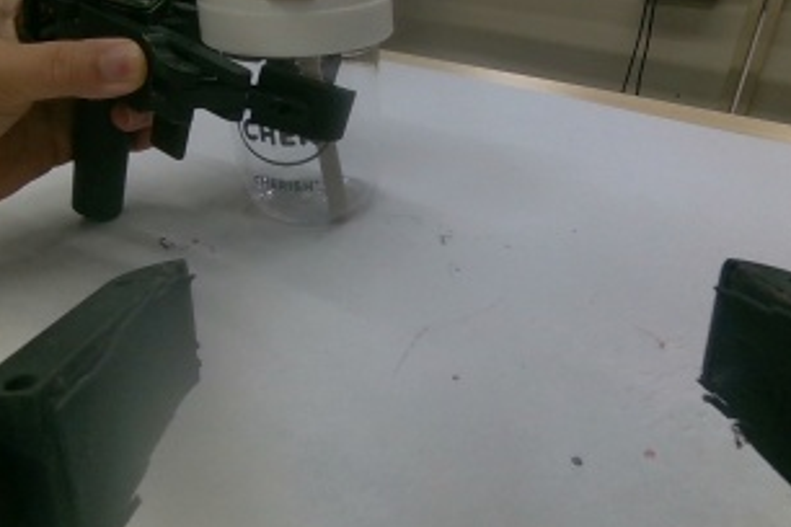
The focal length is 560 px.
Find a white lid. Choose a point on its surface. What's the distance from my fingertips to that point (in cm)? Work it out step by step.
Where the fingertips would meet: at (444, 277), depth ~ 11.2 cm
White lid: at (293, 6), depth ~ 20.8 cm
Ahead = object depth - fingertip depth = 20.8 - 11.2 = 9.6 cm
Right of the fingertips ~ -4.8 cm
Down from the fingertips ~ -9.5 cm
Distance = sqrt(ahead**2 + right**2 + down**2) = sqrt(9.6**2 + (-4.8)**2 + (-9.5)**2) = 14.3 cm
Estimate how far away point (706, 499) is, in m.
0.155
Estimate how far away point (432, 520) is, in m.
0.150
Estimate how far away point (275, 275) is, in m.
0.244
